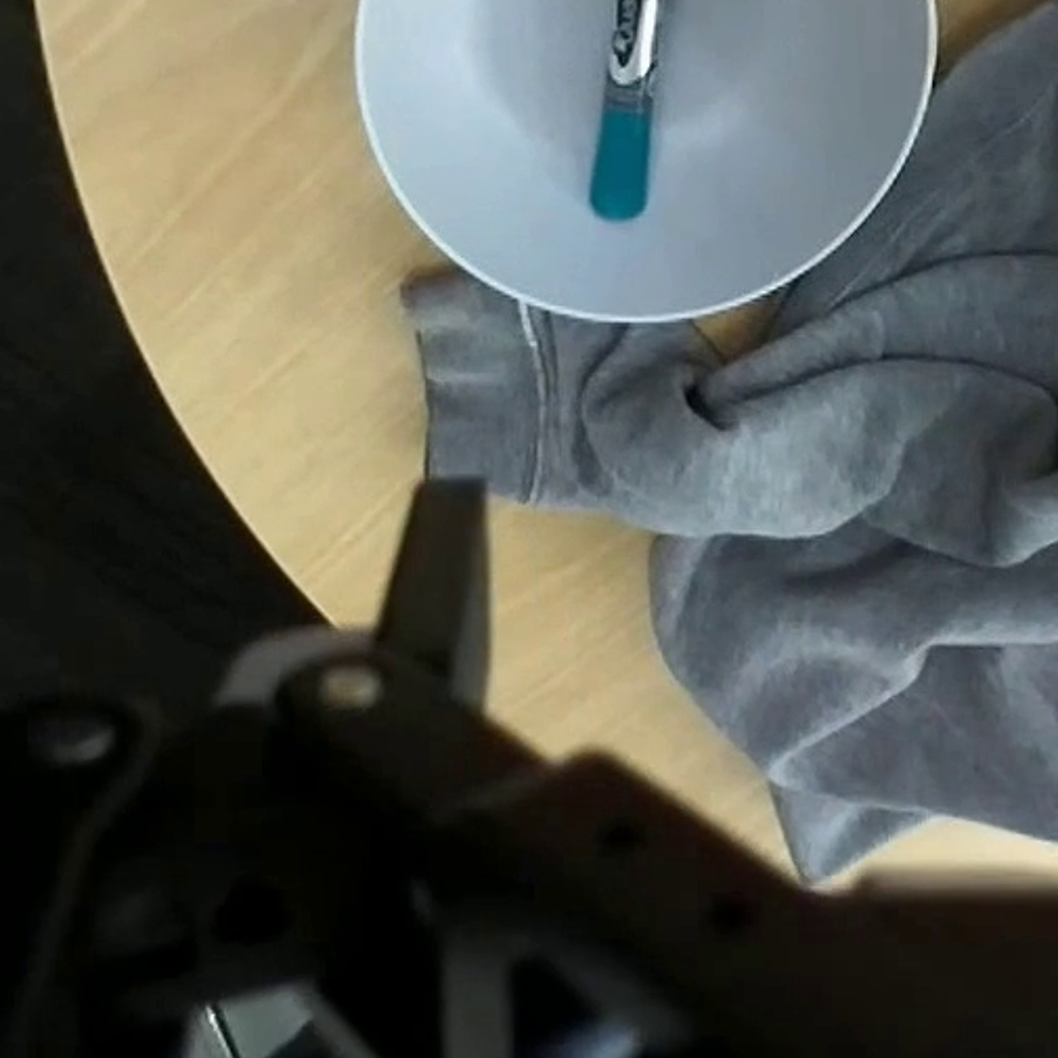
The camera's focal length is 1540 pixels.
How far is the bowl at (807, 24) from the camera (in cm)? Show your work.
Physical span ≈ 17.1 cm
Edge pixels: (355, 42), (937, 42)
Span in pixels = 937 - 355 = 582 px
Depth = focal length · physical span / span in pixels = 1540 · 17.1 / 582 = 45.2 cm
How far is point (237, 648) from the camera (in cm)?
154.8
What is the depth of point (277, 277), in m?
0.536
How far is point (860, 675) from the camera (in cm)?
58.8
